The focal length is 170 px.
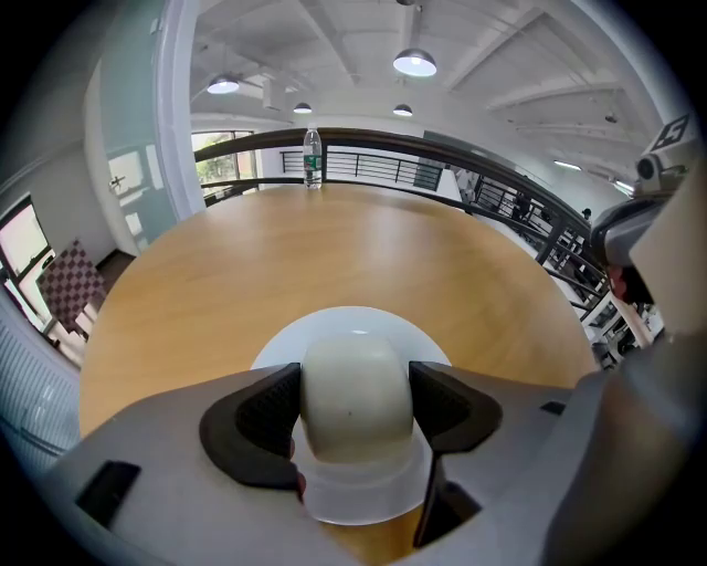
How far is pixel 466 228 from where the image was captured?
1.288ft

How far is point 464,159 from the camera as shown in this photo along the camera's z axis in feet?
1.68

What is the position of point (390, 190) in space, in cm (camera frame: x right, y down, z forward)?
(15.0, -37.5, 62.1)

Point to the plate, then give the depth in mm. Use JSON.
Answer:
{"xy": [354, 325], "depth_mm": 139}

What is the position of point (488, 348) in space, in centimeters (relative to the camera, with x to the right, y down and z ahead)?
(13.8, 6.8, 13.6)

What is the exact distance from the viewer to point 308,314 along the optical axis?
0.15 metres

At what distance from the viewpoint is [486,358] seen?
0.422ft

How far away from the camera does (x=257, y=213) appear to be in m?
0.34

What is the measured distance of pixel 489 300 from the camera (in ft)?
0.63

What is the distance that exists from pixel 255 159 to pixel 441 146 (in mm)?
6443

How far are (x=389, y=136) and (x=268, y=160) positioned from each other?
6.29 m

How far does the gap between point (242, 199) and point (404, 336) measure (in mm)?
578

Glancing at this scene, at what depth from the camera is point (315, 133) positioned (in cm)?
43.4

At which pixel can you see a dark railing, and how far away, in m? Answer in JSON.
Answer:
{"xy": [440, 149], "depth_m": 0.516}

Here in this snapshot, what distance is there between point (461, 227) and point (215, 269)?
1.755 feet

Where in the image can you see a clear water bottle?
(313, 157)

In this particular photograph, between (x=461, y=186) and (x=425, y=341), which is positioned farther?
(x=461, y=186)

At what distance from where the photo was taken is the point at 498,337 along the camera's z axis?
0.479 ft

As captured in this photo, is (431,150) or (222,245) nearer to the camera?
(222,245)

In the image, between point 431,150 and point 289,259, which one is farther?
point 431,150
